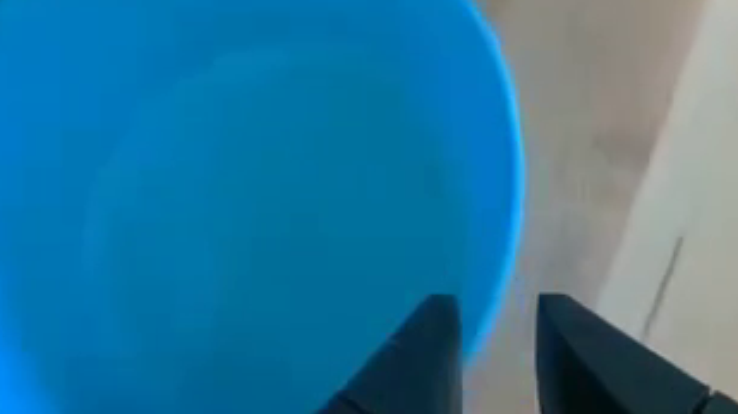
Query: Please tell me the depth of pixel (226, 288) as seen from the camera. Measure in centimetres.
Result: 17.7 cm
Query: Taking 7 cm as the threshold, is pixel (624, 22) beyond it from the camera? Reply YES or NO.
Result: YES
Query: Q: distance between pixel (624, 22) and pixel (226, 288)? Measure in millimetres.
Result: 108 mm
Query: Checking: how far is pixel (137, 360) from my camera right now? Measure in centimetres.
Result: 17.6 cm
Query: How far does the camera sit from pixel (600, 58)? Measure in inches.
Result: 6.8 in
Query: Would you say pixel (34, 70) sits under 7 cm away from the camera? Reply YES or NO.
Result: NO
